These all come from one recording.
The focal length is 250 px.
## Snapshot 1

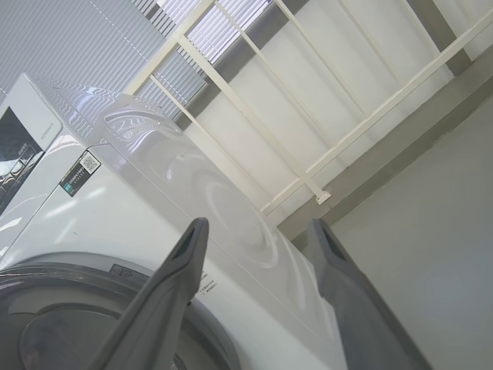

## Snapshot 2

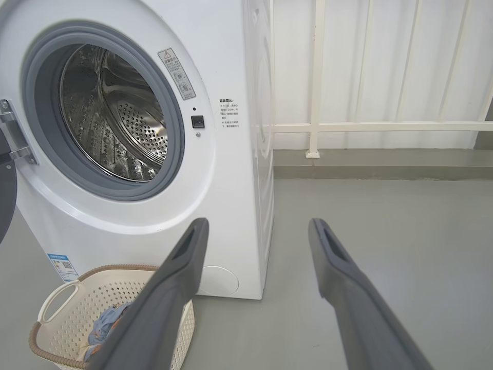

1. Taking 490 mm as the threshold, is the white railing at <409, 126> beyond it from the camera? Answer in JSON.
{"estimate": true}
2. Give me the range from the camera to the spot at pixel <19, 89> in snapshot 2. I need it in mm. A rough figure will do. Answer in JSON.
{"estimate_mm": 458}
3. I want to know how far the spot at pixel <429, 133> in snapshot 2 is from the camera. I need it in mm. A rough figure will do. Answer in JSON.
{"estimate_mm": 1164}
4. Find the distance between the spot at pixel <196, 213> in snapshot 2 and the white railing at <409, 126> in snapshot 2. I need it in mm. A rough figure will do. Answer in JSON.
{"estimate_mm": 1024}
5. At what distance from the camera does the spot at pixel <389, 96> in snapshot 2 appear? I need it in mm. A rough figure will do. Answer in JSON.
{"estimate_mm": 1069}
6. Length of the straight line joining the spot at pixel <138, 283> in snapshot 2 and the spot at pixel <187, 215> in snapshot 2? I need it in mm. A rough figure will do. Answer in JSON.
{"estimate_mm": 229}
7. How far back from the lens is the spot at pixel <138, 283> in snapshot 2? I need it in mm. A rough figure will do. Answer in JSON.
{"estimate_mm": 594}
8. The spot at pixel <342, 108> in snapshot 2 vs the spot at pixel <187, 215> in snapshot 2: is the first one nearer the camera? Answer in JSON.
{"estimate": false}
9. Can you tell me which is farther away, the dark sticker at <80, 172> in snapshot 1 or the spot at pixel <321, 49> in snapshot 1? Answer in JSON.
{"estimate": "spot at pixel <321, 49> in snapshot 1"}
